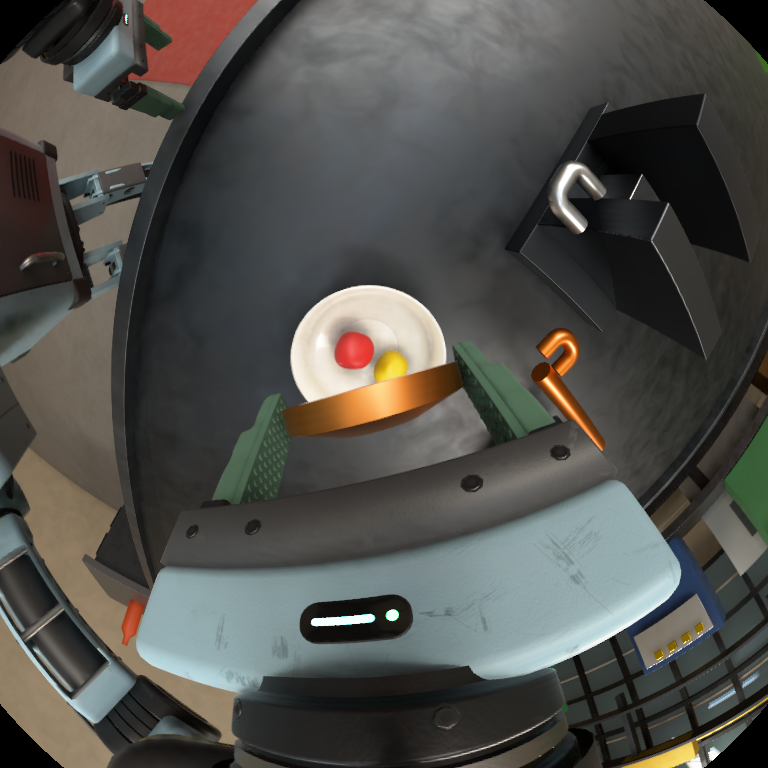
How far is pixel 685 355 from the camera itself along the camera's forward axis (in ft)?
1.367

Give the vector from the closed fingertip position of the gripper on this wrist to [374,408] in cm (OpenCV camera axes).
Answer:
(0.4, 0.8, -4.8)

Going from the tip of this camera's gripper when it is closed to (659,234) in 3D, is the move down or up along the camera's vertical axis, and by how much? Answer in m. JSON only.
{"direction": "up", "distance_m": 0.102}

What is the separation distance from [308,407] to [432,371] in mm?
49

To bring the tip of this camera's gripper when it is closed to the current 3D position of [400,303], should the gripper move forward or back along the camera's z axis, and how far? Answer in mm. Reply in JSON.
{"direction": "forward", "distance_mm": 169}

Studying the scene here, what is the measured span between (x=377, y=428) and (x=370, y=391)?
0.022 metres

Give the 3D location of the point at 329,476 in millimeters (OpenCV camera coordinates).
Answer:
(-90, 152, 475)

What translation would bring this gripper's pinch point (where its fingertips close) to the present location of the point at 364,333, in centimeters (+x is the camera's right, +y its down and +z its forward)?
(-1.6, -6.0, 20.1)

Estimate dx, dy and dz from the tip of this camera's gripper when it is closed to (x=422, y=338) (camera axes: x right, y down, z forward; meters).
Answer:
(0.052, -0.054, 0.195)

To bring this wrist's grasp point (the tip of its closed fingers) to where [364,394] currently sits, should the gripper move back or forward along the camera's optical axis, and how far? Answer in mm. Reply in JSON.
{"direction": "back", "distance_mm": 48}

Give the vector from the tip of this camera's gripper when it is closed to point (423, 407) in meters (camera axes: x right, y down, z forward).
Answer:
(0.023, 0.008, -0.038)

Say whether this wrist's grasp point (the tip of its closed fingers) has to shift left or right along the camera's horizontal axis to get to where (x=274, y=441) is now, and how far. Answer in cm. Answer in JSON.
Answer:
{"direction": "left", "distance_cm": 4.1}

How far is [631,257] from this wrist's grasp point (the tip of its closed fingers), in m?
0.232

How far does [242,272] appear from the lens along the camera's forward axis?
31.0cm

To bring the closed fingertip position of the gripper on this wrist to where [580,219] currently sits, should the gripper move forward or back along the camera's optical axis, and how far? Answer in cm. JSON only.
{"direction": "forward", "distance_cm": 2.5}

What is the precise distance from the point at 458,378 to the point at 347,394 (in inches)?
2.02

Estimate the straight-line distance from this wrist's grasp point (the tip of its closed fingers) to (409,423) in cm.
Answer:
28.9

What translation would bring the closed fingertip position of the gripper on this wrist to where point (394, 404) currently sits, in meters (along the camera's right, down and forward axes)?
(0.011, 0.007, -0.047)

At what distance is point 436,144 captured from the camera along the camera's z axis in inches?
10.00

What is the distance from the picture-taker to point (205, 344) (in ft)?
1.141
